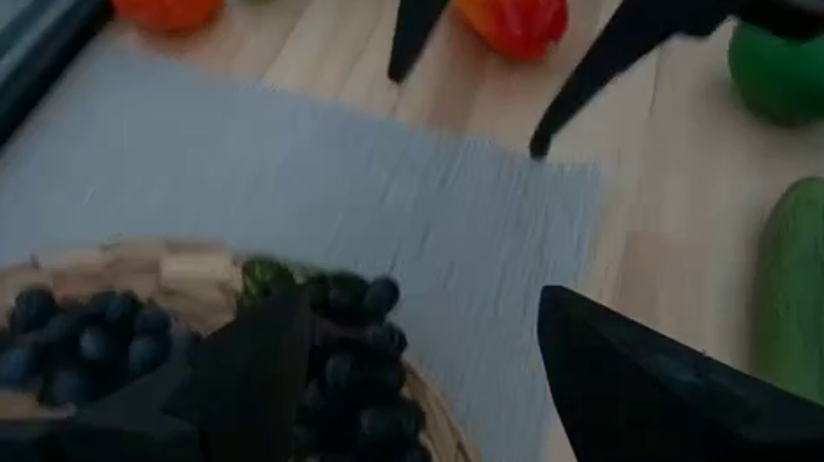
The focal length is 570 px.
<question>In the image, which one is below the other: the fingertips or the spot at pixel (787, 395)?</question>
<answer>the spot at pixel (787, 395)</answer>
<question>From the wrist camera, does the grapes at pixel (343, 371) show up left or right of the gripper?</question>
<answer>left</answer>
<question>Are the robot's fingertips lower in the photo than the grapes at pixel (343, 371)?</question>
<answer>no</answer>
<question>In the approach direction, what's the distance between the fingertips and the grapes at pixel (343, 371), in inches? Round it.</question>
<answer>4</answer>
